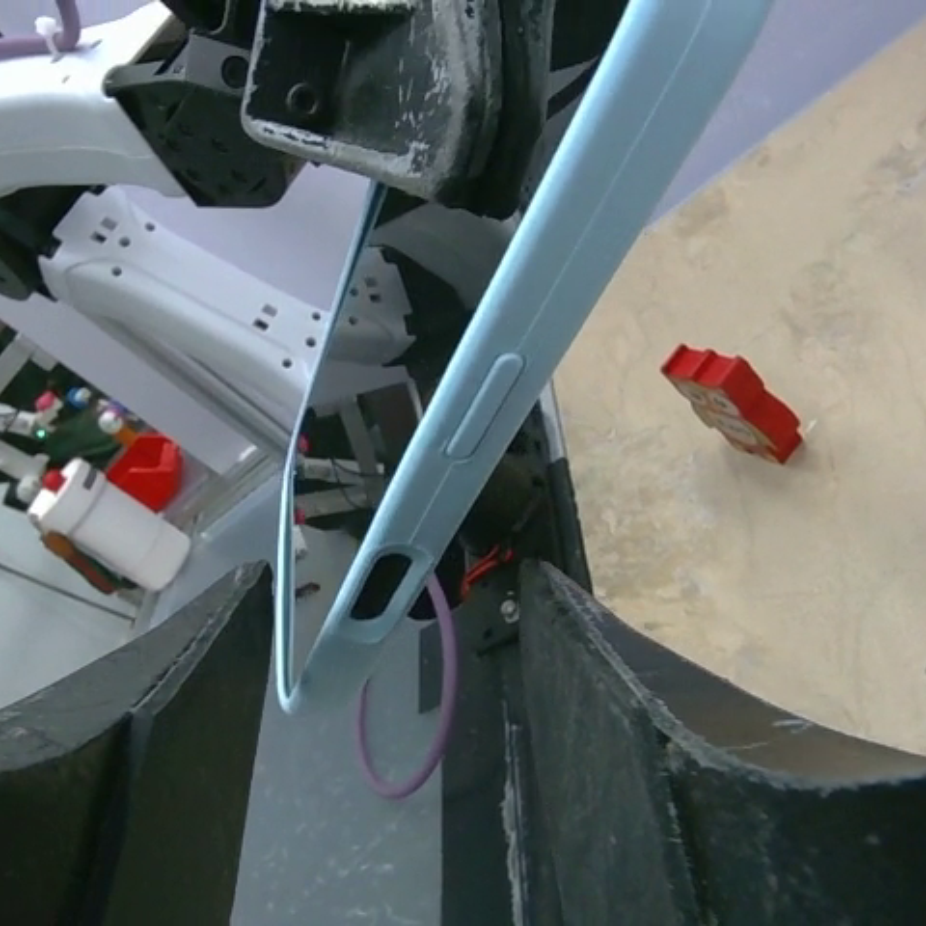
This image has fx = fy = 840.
Measured against the claw, the blue phone case @ (680, 47) lies right.
